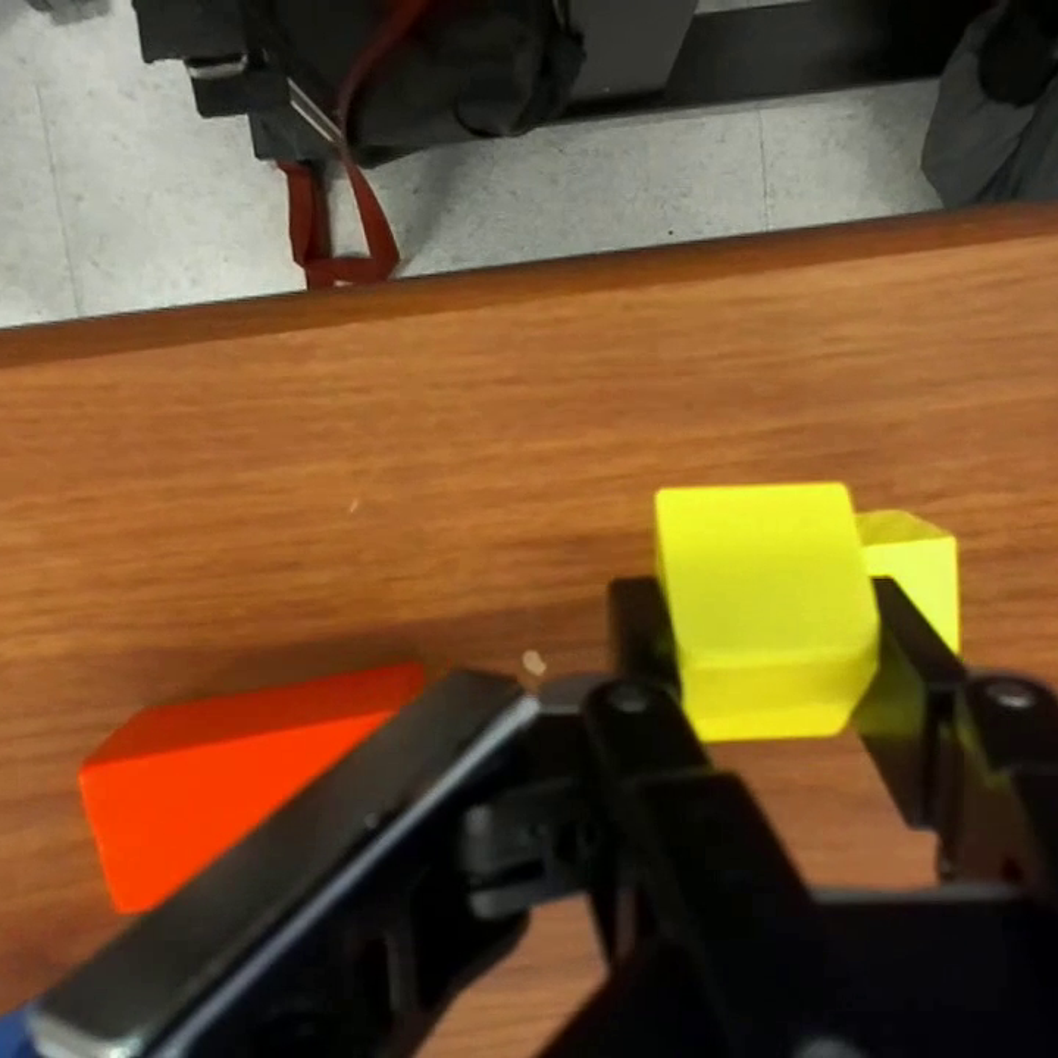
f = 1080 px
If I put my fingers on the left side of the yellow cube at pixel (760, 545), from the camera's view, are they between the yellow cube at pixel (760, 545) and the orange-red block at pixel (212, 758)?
yes

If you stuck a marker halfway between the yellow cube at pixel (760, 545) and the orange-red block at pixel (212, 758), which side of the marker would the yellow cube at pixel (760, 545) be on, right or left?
right

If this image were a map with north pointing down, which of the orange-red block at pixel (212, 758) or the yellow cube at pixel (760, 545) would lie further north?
the orange-red block

